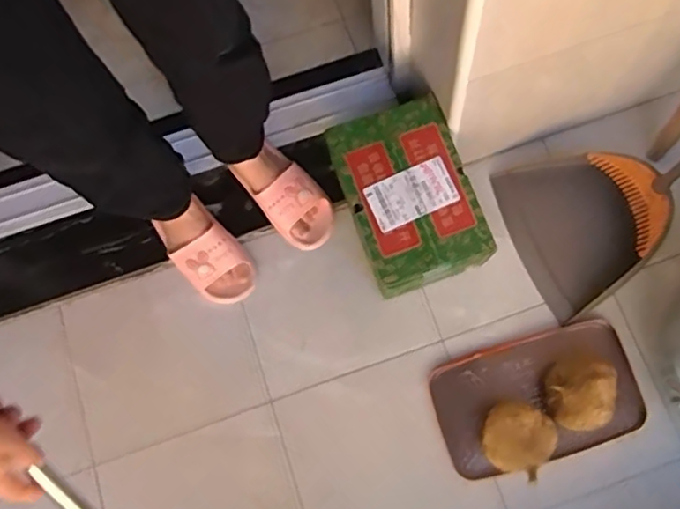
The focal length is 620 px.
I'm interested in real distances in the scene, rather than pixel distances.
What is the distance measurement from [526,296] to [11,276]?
3.050 feet

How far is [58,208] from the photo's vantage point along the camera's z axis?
1.184 m

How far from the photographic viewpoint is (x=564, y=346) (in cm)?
97.9

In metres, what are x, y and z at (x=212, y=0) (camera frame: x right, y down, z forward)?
(-0.130, -0.260, 0.641)

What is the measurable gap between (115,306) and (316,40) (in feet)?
1.960

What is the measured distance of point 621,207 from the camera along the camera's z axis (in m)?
0.971

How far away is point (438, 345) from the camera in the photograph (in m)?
1.006

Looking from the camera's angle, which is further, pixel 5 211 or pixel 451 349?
pixel 5 211

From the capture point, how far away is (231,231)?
3.554 ft

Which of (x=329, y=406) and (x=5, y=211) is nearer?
(x=329, y=406)

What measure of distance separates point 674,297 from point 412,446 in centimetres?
49.7

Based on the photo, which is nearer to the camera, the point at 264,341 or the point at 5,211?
the point at 264,341

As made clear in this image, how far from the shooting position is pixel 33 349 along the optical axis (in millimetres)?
1046

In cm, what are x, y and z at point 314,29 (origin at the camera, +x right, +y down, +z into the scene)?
(-4.7, -42.4, 116.9)

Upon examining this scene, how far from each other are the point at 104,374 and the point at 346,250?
0.443m

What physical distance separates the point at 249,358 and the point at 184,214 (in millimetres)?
256

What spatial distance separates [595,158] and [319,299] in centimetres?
51.3

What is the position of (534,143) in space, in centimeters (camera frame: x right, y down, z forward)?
(34.0, -19.6, 106.2)

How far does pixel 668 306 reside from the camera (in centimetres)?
98.2

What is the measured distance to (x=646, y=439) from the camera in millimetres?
936

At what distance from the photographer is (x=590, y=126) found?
3.632 feet

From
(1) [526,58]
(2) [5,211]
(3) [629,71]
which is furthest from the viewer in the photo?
(2) [5,211]

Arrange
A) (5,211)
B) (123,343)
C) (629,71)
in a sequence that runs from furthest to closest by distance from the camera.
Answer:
(5,211), (123,343), (629,71)
